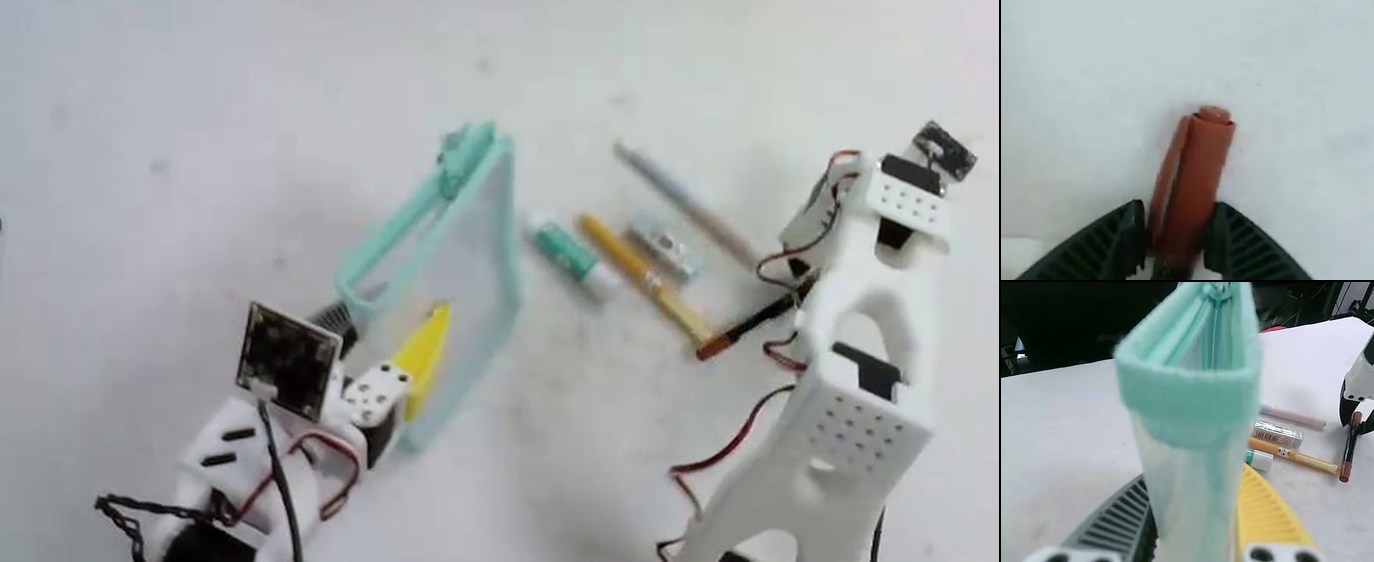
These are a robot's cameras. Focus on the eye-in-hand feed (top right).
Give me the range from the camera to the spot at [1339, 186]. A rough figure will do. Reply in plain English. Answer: The spot at [1339, 186] sits about 118 mm away.
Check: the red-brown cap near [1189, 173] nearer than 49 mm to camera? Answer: no
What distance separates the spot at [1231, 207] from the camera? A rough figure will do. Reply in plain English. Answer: 118 mm from the camera.
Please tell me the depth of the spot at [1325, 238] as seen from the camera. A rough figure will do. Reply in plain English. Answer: I'd say 123 mm.
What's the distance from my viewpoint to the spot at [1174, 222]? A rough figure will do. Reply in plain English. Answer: Approximately 118 mm.
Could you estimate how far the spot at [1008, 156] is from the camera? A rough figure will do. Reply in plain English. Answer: 117 mm or so.
